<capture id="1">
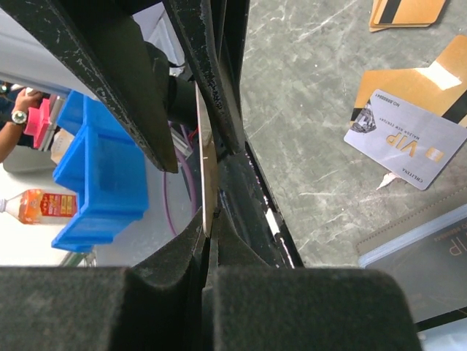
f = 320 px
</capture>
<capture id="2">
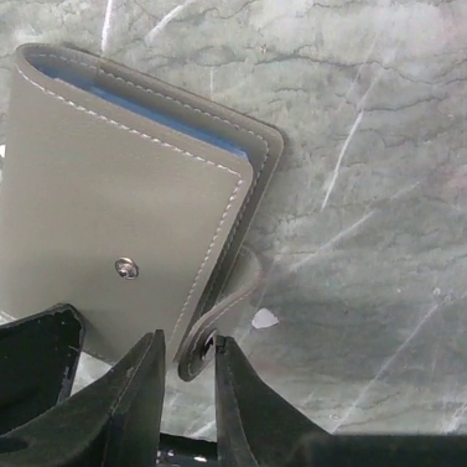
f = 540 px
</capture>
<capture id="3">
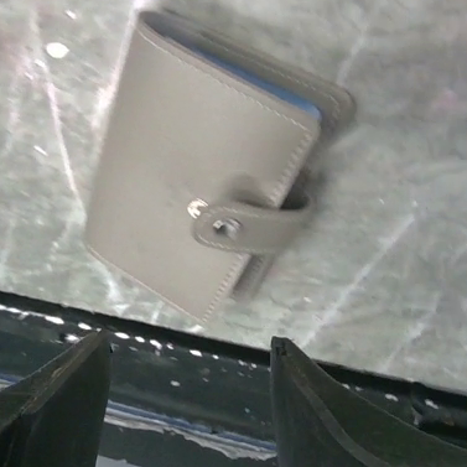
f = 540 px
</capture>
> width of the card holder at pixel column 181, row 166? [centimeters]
8.4 cm
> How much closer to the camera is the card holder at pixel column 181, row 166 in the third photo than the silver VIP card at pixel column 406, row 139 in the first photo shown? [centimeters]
5.8 cm
